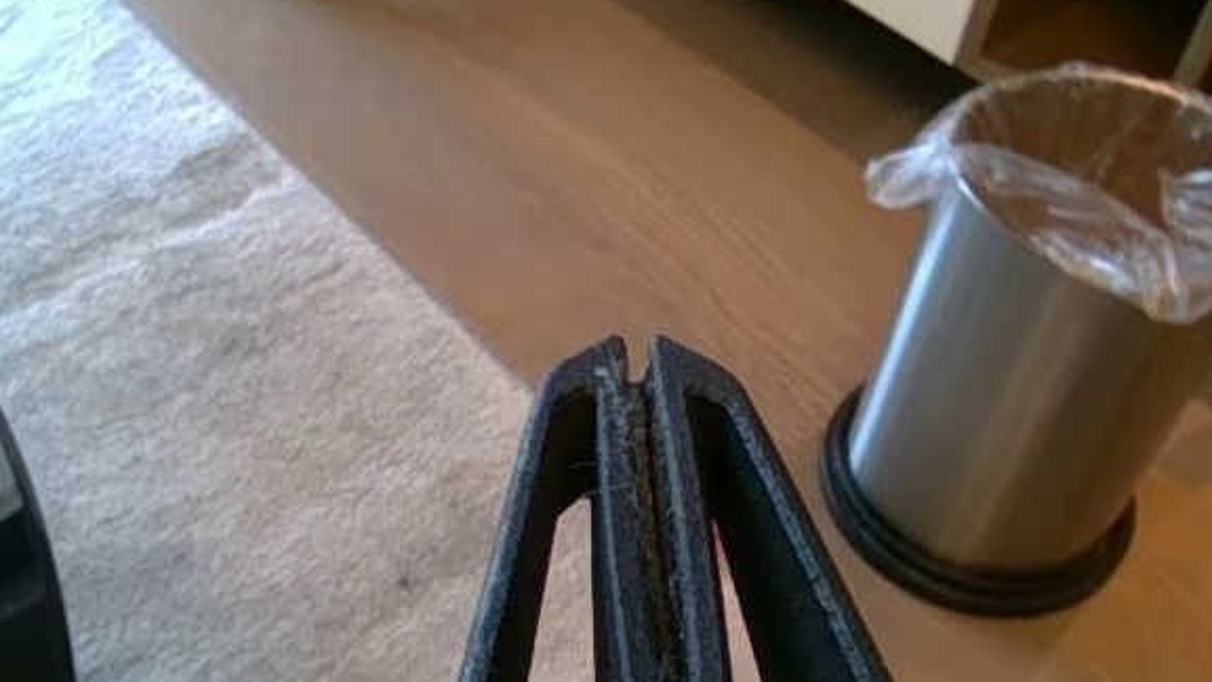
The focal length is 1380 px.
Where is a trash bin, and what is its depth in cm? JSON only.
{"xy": [1034, 375], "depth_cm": 81.6}
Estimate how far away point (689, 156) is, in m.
1.288
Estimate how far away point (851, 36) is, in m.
1.425
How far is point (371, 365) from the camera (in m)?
1.094
